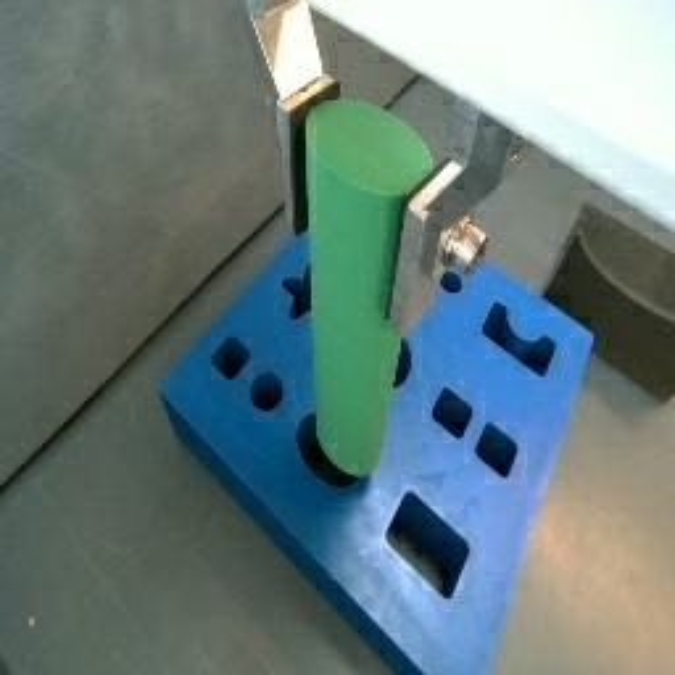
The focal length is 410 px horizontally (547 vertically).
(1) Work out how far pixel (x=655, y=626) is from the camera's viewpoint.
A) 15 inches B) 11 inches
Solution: B) 11 inches
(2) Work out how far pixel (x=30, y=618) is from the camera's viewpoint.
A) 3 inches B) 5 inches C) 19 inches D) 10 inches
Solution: D) 10 inches
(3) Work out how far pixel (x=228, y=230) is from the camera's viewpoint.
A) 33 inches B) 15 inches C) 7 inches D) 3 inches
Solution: B) 15 inches
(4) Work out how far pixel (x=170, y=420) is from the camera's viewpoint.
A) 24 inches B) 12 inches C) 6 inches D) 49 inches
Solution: B) 12 inches
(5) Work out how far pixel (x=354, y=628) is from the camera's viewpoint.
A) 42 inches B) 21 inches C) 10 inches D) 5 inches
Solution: C) 10 inches
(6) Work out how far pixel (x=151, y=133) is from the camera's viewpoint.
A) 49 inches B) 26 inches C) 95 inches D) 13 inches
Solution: D) 13 inches
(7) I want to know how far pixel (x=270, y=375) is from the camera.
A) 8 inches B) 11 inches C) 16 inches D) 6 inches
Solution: B) 11 inches
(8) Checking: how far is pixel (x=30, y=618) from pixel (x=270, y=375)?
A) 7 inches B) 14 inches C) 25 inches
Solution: A) 7 inches
